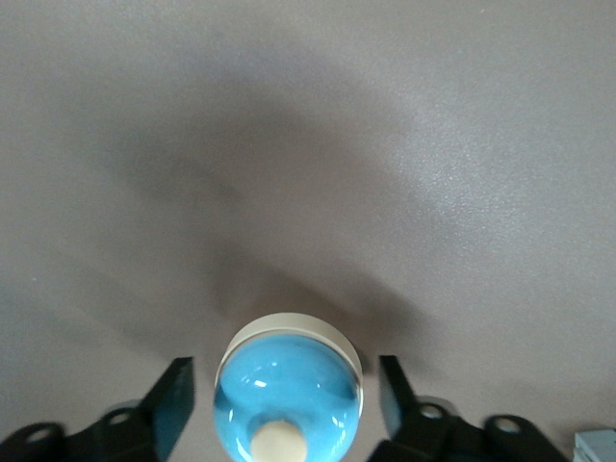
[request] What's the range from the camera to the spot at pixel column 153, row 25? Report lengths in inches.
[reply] around 5.3 in
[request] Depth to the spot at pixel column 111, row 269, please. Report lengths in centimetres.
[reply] around 15.7 cm
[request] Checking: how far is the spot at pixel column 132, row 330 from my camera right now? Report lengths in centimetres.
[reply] around 16.3 cm
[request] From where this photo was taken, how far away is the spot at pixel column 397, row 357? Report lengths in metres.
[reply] around 0.156 m
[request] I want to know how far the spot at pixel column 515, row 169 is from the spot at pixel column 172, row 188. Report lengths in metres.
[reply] around 0.130 m
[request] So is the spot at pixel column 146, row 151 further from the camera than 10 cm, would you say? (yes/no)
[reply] yes
